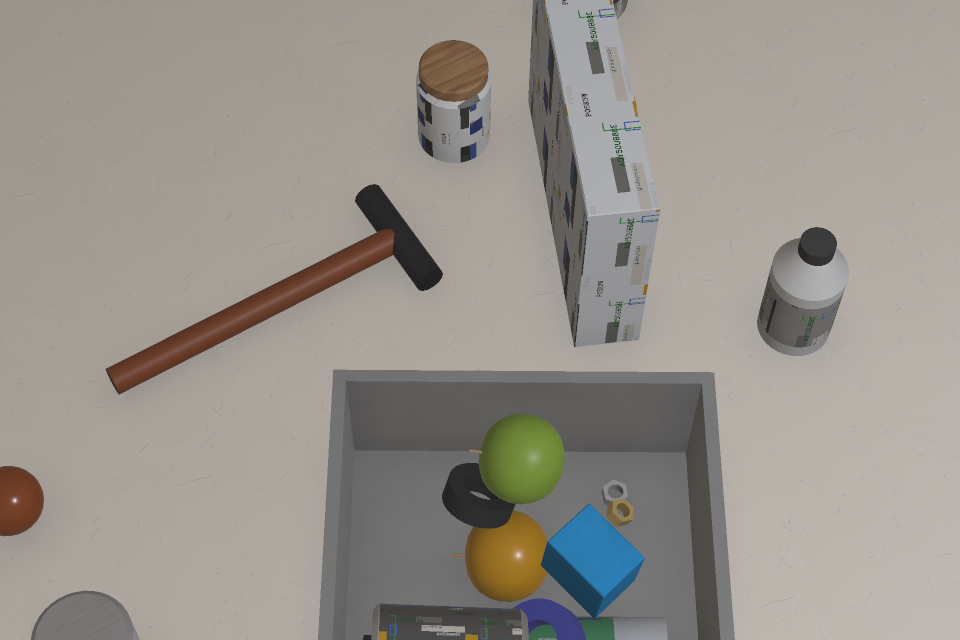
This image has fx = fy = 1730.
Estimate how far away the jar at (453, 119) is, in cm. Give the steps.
Actual size ≈ 11.5 cm
Edge pixels: (453, 40), (453, 162)
Size in the image = 162 - 40 = 122 px
Distance from the camera = focal length · actual size / size in the image = 1730 · 11.5 / 122 = 163.1 cm
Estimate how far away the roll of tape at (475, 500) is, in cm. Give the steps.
Actual size ≈ 5.7 cm
Edge pixels: (450, 472), (499, 526)
Size in the image = √((499 - 450)² + (526 - 472)²) = 73 px
Distance from the camera = focal length · actual size / size in the image = 1730 · 5.7 / 73 = 135.1 cm
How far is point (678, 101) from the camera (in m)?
1.660
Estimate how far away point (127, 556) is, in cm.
140.8
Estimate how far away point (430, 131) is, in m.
1.584
